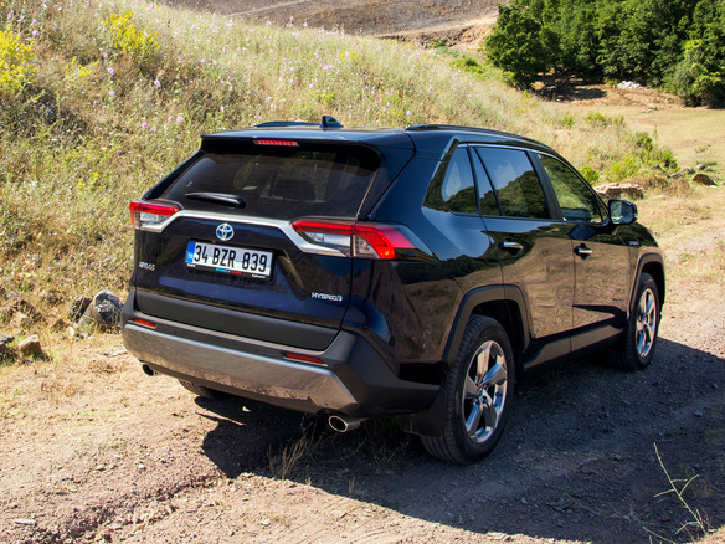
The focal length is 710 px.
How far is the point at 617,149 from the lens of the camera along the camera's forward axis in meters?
18.6

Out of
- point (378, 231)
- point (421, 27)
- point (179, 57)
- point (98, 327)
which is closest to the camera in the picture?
point (378, 231)

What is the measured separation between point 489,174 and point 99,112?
20.6 feet

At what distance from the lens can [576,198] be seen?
516 centimetres

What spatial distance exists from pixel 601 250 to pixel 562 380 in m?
1.09

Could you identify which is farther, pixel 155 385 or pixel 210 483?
pixel 155 385

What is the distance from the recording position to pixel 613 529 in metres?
3.36

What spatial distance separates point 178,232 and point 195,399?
1498mm

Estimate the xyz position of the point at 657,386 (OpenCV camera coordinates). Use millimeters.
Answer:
(2304, 897, 5485)

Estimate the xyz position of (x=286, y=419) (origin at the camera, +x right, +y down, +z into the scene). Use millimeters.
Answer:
(-465, 900, 4380)

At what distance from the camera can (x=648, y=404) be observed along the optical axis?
511 centimetres

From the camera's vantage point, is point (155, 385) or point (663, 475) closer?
point (663, 475)

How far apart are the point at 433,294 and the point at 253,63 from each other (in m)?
9.95

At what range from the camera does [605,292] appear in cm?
519

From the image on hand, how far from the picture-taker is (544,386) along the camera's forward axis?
533 centimetres

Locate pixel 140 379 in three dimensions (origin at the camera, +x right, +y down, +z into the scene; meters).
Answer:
(-1.54, 0.75, 5.03)

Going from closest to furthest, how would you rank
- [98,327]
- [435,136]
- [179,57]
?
[435,136], [98,327], [179,57]

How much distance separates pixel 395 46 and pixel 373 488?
18200mm

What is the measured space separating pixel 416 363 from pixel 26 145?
238 inches

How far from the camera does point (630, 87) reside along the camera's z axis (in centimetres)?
4795

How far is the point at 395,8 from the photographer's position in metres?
47.2

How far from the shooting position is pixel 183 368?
3.54 metres

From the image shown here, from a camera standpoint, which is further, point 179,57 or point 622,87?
point 622,87
